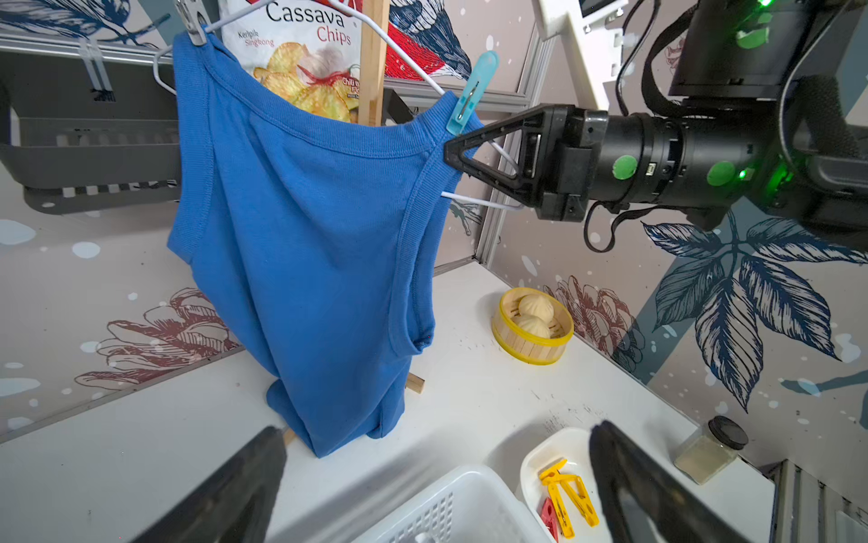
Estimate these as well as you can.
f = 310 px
Longest visible extent of the small jar?
[A] 18 cm
[B] 11 cm
-> [B]
I want to know how far the light blue-teal clothespin @ <486, 64> is from the small jar @ <709, 449>.
[A] 60 cm
[B] 225 cm
[C] 116 cm
[D] 436 cm
-> [A]
What's the distance to the small jar from the camera position?
[A] 92 cm
[B] 46 cm
-> [B]
